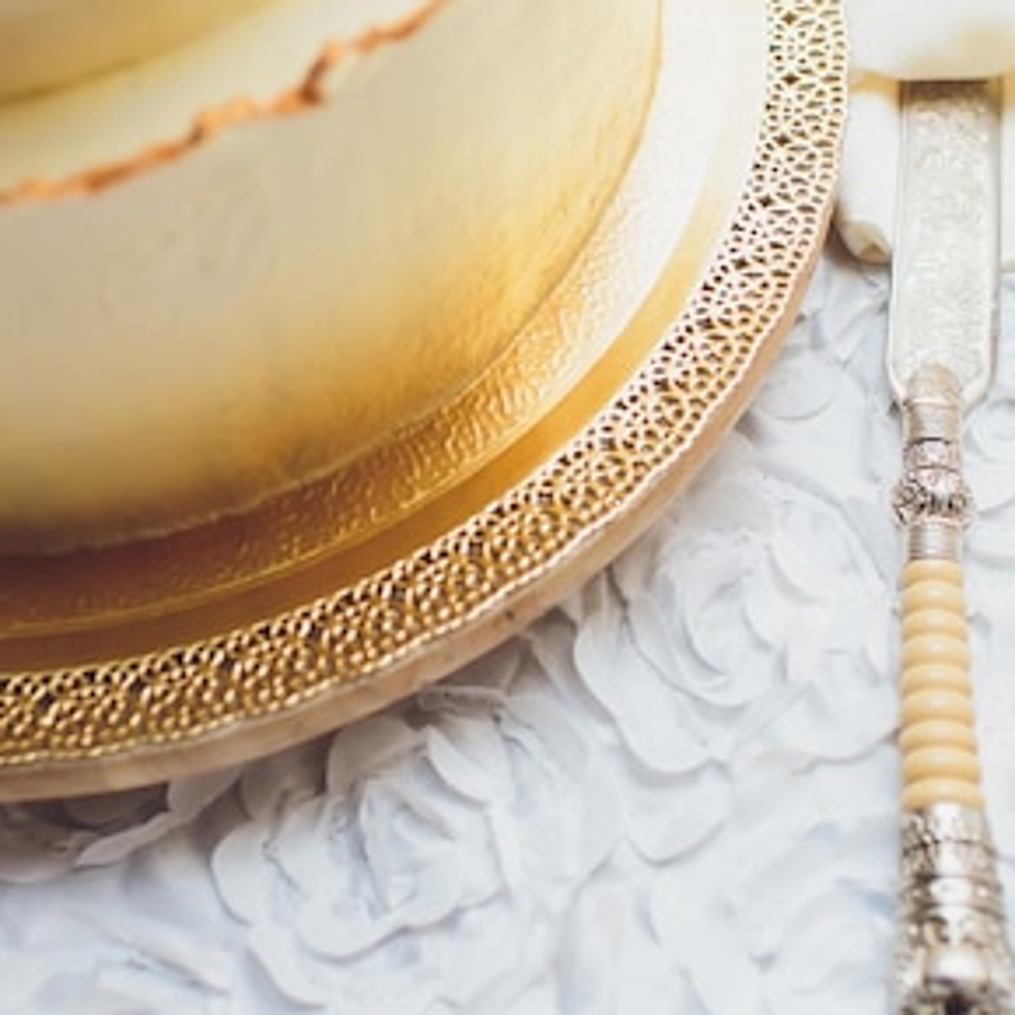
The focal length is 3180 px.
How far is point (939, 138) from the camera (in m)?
0.743
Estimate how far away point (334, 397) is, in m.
0.655
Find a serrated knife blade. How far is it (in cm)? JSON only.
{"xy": [946, 236], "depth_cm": 72.5}
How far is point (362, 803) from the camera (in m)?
0.660
